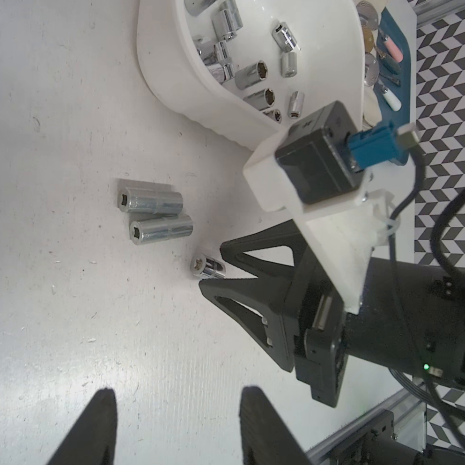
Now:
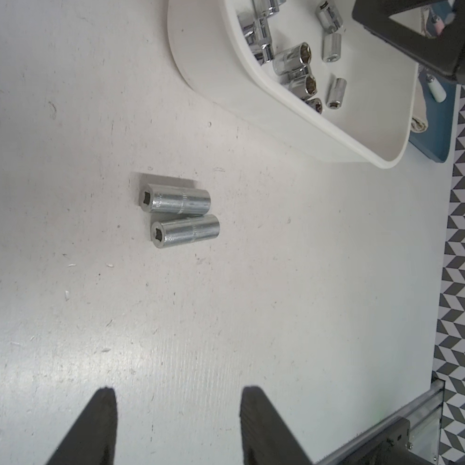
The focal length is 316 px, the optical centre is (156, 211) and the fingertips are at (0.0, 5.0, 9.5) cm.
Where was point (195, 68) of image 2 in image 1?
[162, 85]
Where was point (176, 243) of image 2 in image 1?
[153, 240]
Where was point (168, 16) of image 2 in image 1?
[137, 41]
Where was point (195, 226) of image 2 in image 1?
[171, 225]
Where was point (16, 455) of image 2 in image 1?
[9, 440]
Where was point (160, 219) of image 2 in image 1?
[138, 219]
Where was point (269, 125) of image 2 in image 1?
[232, 133]
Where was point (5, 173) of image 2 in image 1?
out of view
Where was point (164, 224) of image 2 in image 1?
[141, 223]
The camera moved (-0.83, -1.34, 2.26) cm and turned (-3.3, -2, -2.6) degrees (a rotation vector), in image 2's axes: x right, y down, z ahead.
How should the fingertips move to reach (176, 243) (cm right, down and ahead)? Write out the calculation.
Same point in image 1: (153, 240)
Lens distortion: small
Without the rotation = (153, 240) rotated by (3.3, 2, 2.6) degrees = (163, 222)
Shift in y = 222 - 243 = -21 px
Pixels from centre = 222 - 211 = 11 px
Depth = (focal length * move down - pixels from centre * move ahead) / shift = (316 * (-1.34) - 11 * 2.26) / (-21) = (-423.44 - 24.86) / (-21) = -448.3 / (-21) = 21.3 cm
Right of the camera ≈ 1.3 cm
Down from the camera ≈ 2.0 cm
Offset = (right, down, depth) - fingertips = (1.3, 2.0, 21.3) - (0.0, 5.0, 9.5) = (1.3, -3.0, 11.8) cm
Between the fingers? no
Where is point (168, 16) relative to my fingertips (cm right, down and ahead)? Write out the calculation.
Same point in image 1: (137, 41)
Lens distortion: small, but non-square pixels can throw off triangulation
Estimated depth ≈ 20.1 cm
Right of the camera ≈ 0.7 cm
Down from the camera ≈ -11.7 cm
Offset = (right, down, depth) - fingertips = (0.7, -11.7, 20.1) - (0.0, 5.0, 9.5) = (0.7, -16.7, 10.6) cm
Between the fingers? no
